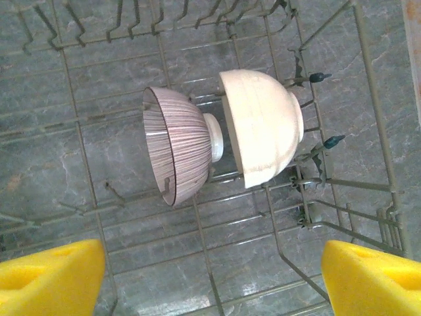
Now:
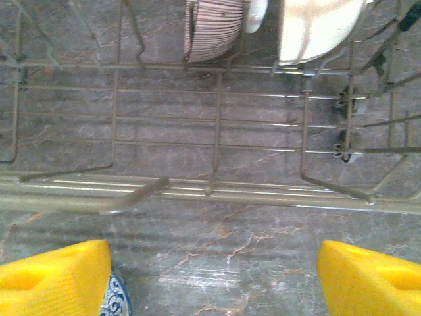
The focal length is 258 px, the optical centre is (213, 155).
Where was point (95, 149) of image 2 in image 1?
hidden
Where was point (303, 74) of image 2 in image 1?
hidden
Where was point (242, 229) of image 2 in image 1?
[225, 298]
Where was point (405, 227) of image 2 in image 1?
hidden
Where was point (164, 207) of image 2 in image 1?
[153, 295]
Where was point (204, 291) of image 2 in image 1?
out of view
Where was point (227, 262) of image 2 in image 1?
out of view
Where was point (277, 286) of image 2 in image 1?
out of view
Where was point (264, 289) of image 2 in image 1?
out of view
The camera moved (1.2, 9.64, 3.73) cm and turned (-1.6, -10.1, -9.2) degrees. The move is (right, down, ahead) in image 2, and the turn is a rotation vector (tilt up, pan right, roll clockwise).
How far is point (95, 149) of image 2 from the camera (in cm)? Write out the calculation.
Match in image 1: hidden, so can't triangulate
Depth by eye: about 30.3 cm
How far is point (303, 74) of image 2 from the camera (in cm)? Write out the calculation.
Match in image 1: hidden, so can't triangulate
Depth by eye: about 25.3 cm
